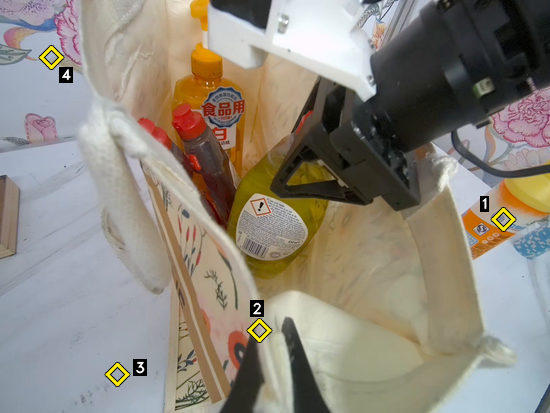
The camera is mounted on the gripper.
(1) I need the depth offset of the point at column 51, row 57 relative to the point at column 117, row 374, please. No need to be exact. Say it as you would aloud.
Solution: one hundred twenty-six millimetres
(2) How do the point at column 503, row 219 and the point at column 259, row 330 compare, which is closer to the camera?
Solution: the point at column 259, row 330
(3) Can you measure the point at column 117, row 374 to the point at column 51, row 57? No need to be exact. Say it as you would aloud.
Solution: four hundred seventy-seven millimetres
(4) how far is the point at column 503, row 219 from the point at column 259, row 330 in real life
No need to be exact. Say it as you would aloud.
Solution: three hundred forty-two millimetres
